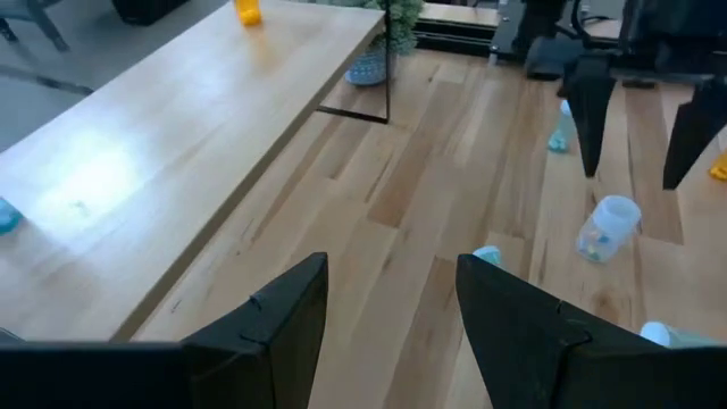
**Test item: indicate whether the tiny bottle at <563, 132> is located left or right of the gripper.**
right

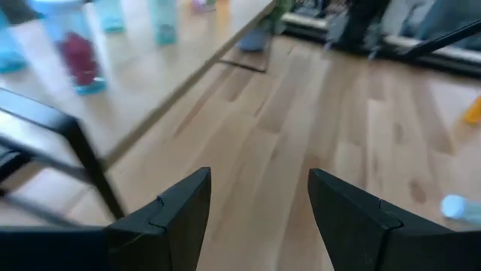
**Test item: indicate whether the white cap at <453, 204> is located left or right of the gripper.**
right

